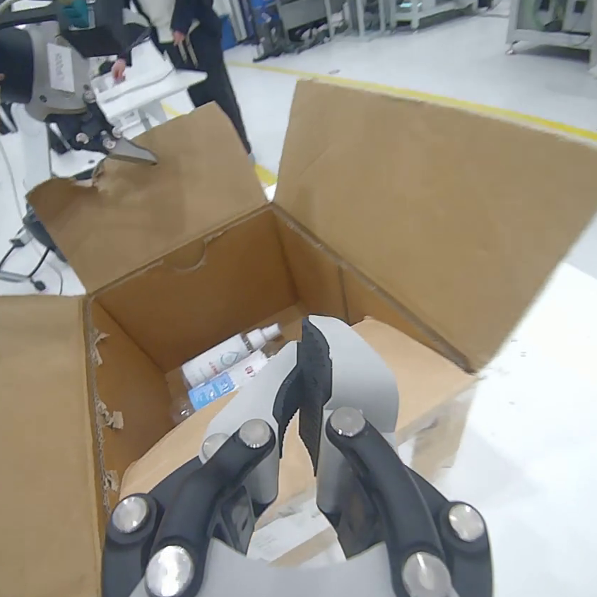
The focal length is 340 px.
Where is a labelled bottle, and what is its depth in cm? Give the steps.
Pixel: (229, 352)
Endpoints: (184, 379), (278, 325)
Apparent span = sqrt((278 - 184)**2 + (379 - 325)**2) = 108 px
True span ~ 13.4 cm
Depth = focal length * true span / apparent span = 340 * 13.4 / 108 = 42.2 cm
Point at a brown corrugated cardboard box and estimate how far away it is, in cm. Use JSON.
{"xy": [429, 220], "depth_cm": 21.9}
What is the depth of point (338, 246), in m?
0.298
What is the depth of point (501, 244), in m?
0.184
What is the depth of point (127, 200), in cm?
35.4
